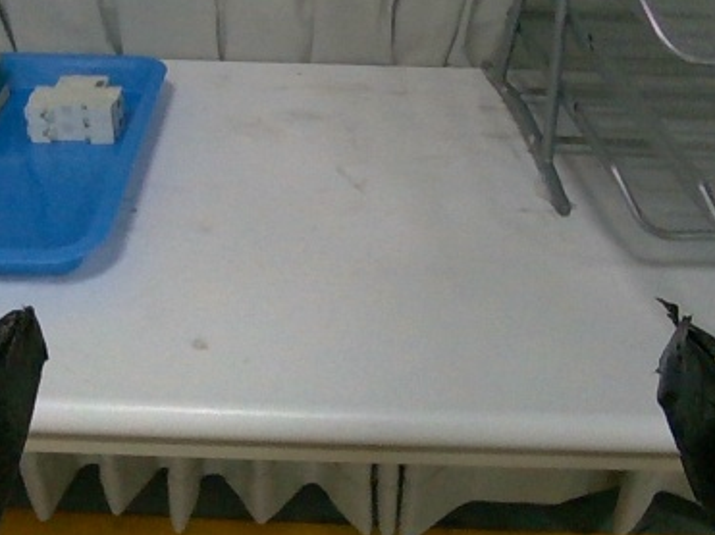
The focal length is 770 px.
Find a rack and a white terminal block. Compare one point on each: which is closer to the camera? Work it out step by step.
Rack: at (665, 43), depth ≈ 46.1 cm
White terminal block: at (83, 106), depth ≈ 64.4 cm
Comparison: 46.1 < 64.4
Closer: rack
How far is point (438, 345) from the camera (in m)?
0.462
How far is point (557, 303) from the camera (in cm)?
49.5
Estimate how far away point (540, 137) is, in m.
0.659
